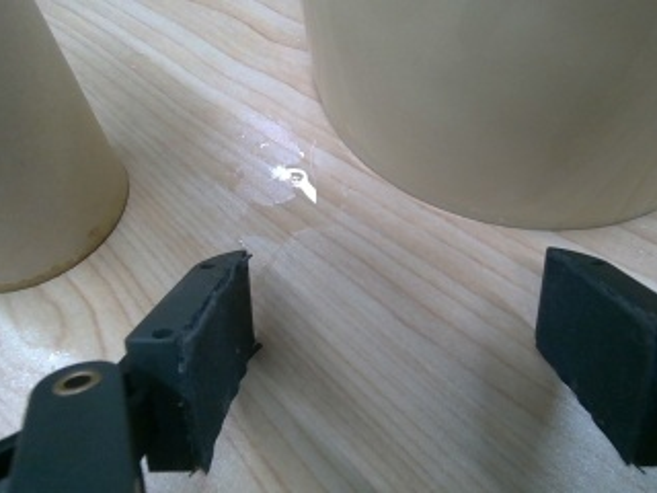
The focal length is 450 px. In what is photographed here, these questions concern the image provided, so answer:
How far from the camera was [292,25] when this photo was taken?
16.8 cm

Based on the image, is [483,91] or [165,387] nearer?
[165,387]

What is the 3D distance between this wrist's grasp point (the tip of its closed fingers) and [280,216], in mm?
35

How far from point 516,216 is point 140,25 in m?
0.153

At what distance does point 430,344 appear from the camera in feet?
0.341

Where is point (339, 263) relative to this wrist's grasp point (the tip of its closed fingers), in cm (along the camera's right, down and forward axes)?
(-1.3, -0.2, 0.5)

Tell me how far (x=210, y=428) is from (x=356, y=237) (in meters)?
0.065

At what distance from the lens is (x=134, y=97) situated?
0.152m

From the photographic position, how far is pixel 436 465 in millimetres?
91

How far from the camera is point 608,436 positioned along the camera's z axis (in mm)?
67

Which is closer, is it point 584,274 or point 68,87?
point 584,274

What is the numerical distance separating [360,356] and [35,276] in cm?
8.3

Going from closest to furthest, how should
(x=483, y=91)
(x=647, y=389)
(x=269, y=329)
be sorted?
(x=647, y=389) < (x=483, y=91) < (x=269, y=329)

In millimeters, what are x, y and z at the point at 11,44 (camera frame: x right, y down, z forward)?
(-58, -37, 86)

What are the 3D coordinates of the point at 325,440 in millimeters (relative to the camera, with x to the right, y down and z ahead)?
(-1, 41, 95)

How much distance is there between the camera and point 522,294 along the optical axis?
0.356ft

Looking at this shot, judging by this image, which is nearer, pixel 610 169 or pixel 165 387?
pixel 165 387

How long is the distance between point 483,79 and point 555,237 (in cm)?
5.3

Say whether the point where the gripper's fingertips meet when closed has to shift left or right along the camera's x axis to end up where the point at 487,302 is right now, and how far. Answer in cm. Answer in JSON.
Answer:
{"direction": "right", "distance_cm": 2.3}

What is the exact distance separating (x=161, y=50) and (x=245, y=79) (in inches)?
1.42

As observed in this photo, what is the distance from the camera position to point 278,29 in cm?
16.7

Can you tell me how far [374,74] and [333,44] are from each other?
0.054 ft

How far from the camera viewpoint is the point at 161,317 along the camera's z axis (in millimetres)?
67

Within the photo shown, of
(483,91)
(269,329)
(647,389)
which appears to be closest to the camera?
(647,389)

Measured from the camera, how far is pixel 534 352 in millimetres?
101

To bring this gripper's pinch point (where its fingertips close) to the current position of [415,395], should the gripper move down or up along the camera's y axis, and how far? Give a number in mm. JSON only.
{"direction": "down", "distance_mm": 27}

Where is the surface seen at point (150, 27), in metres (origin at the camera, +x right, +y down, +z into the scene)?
(-0.066, -0.082, 0.171)
